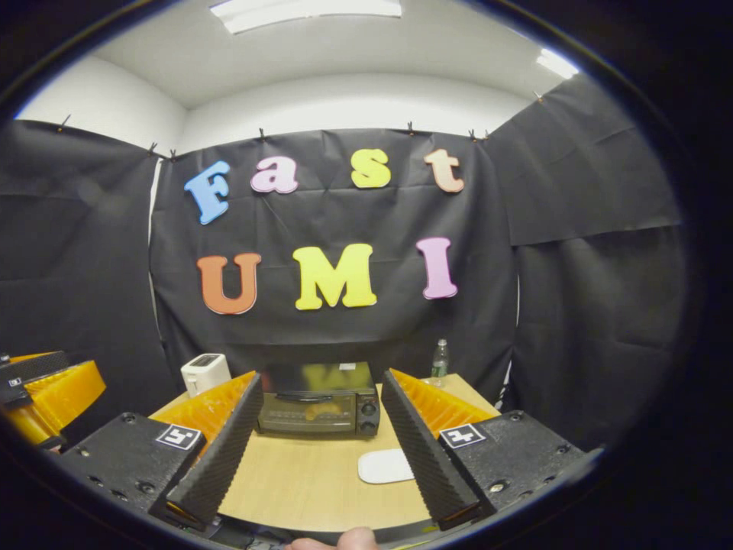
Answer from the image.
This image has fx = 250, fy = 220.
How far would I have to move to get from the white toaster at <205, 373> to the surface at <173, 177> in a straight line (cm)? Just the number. 106.5
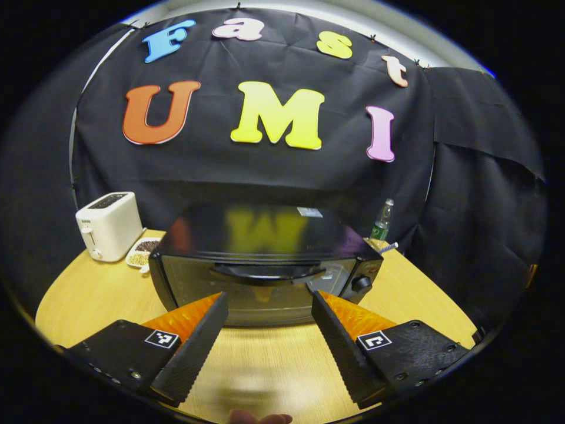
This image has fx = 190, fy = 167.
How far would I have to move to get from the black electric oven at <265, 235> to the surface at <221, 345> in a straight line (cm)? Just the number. 23.1
